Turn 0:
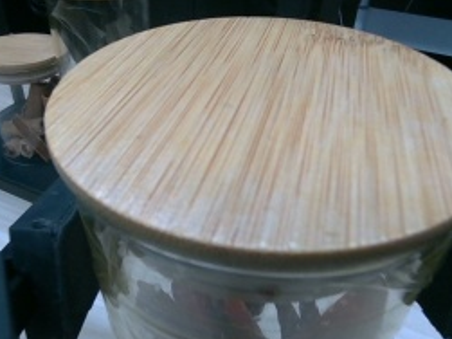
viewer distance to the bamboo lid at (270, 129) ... 6 centimeters
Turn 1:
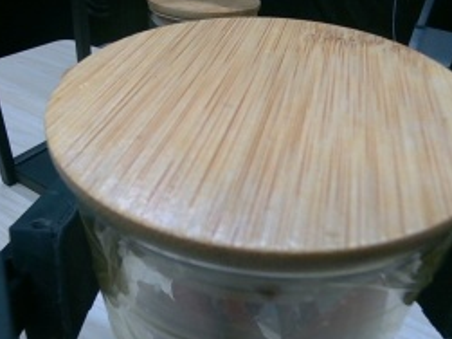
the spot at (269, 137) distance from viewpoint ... 6 centimeters
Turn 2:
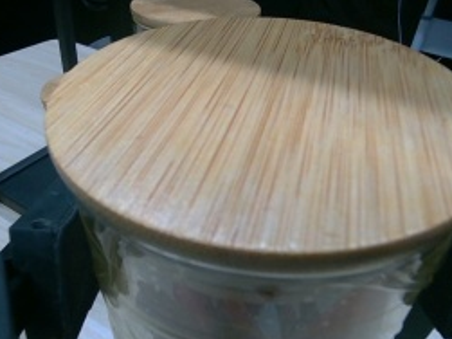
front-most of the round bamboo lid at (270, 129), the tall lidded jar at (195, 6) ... the round bamboo lid
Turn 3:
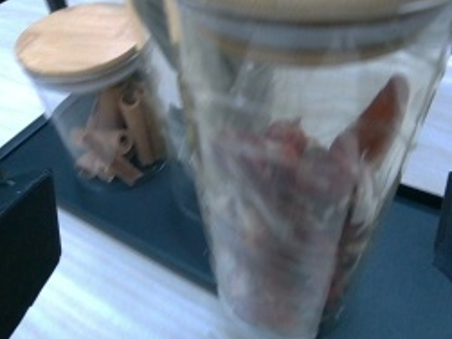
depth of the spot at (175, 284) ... 21 centimeters
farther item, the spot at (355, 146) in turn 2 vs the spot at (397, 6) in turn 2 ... the spot at (397, 6) in turn 2
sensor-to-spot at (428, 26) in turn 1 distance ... 173 centimeters
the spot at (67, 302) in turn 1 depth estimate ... 7 centimeters
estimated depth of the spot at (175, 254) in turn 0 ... 5 centimeters
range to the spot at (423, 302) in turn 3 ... 18 centimeters
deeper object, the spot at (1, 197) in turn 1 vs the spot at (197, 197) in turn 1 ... the spot at (1, 197) in turn 1
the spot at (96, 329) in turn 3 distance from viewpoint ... 20 centimeters
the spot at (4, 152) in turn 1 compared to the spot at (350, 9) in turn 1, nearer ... the spot at (4, 152) in turn 1
